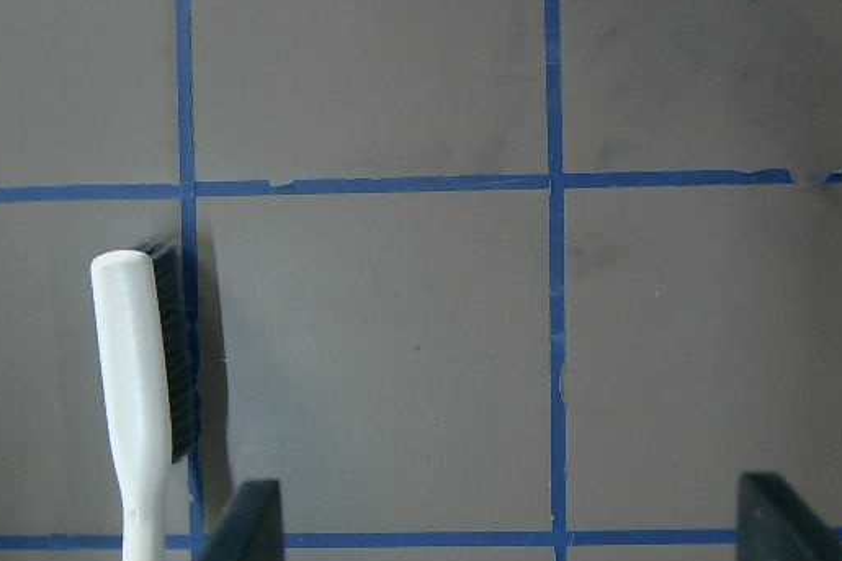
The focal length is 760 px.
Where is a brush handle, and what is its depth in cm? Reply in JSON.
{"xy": [121, 275], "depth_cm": 44.8}
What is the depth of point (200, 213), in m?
0.502
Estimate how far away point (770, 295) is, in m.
0.495
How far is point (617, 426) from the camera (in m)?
0.500
